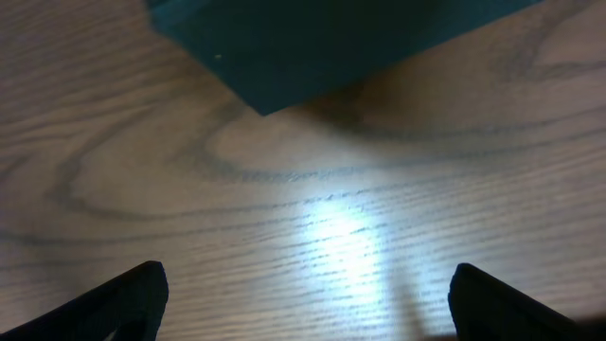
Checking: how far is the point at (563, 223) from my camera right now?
About 171 mm.

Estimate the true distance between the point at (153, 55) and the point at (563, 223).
About 260 mm.

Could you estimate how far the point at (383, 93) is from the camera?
About 172 mm.

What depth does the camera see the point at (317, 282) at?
About 202 mm.

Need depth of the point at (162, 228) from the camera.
About 212 mm.

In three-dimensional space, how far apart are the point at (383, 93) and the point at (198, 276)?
About 172 mm.

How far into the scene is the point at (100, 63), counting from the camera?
About 194 mm.

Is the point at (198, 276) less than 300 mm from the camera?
Yes.

